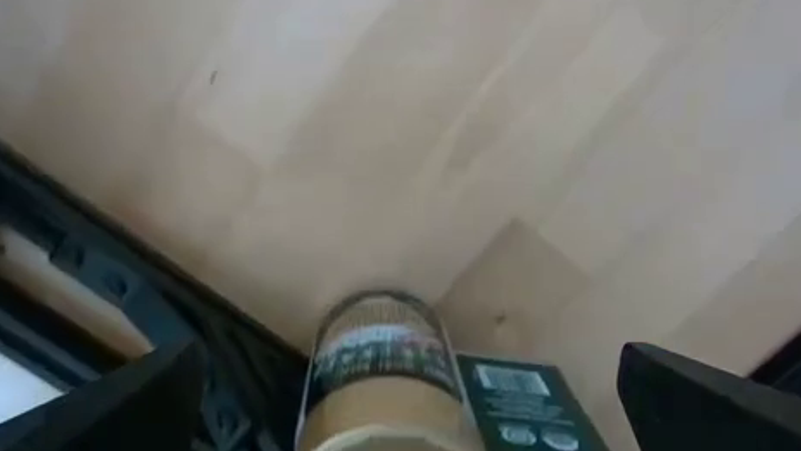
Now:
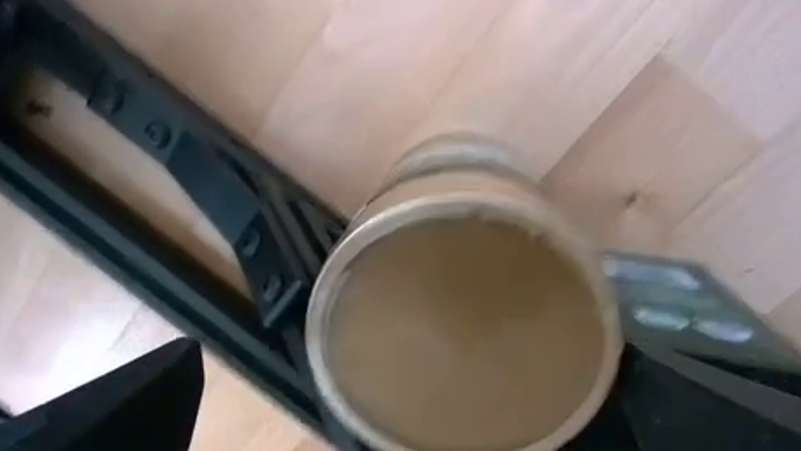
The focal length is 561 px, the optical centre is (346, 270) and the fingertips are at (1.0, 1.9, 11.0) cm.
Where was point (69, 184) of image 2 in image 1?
[25, 315]
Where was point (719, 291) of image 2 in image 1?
[562, 394]
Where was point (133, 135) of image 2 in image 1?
[93, 286]
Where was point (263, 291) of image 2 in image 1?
[218, 426]
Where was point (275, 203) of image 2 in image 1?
[219, 340]
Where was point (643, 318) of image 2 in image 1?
[508, 435]
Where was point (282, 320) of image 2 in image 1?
[235, 449]
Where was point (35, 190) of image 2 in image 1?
out of view
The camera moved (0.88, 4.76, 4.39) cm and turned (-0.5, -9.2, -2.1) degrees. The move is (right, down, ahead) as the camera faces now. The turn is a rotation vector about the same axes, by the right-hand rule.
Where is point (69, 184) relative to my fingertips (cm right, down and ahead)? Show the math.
Same point in image 1: (25, 315)
Lens distortion: small
Without the rotation = (25, 315) rotated by (0.5, 9.2, 2.1) degrees = (134, 298)
Disparity in y = 298 − 184 = 114 px
Pixels from centre = 298 − 270 = 28 px
Depth = (focal length × move down − pixels from centre × move ahead) ÷ disparity = (561 × 4.76 − 28 × 4.39) ÷ 114 = (2670.36 − 122.92) ÷ 114 = 2547.44 ÷ 114 = 22.3 cm
Right of the camera ≈ -11.2 cm
Down from the camera ≈ -3.5 cm
From the fingertips = (right, down, depth) − fingertips = (-11.2, -3.5, 22.3) − (1.0, 1.9, 11.0) = (-12.2, -5.4, 11.3) cm
Between the fingers? no
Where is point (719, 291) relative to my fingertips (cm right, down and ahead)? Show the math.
Same point in image 1: (562, 394)
Lens distortion: small
Without the rotation = (562, 394) rotated by (0.5, 9.2, 2.1) degrees = (667, 409)
Disparity in y = 409 − 291 = 118 px
Pixels from centre = 409 − 270 = 139 px
Depth = (focal length × move down − pixels from centre × move ahead) ÷ disparity = (561 × 4.76 − 139 × 4.39) ÷ 118 = (2670.36 − 610.21) ÷ 118 = 2060.15 ÷ 118 = 17.5 cm
Right of the camera = (x − centre x) × depth ÷ focal length = (719 − 346) × 17.5 ÷ 561 = 11.6 cm
Down from the camera = (y − centre y) × depth ÷ focal length = (291 − 270) × 17.5 ÷ 561 = 0.7 cm
From the fingertips = (right, down, depth) − fingertips = (11.6, 0.7, 17.5) − (1.0, 1.9, 11.0) = (10.6, -1.2, 6.5) cm
Between the fingers? no
